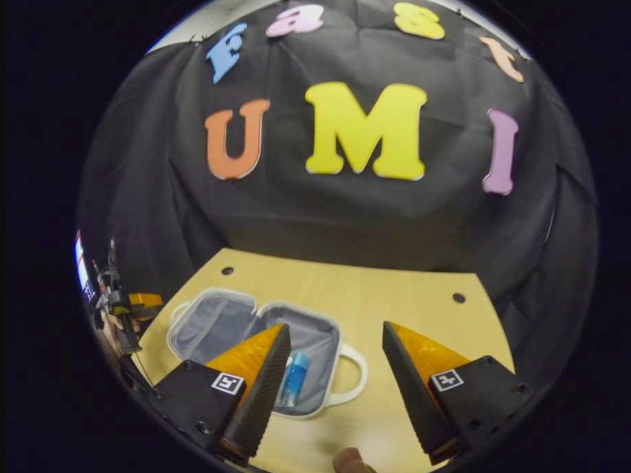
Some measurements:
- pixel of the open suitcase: (219,322)
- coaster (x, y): coaster not found
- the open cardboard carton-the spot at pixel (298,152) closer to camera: not in this picture
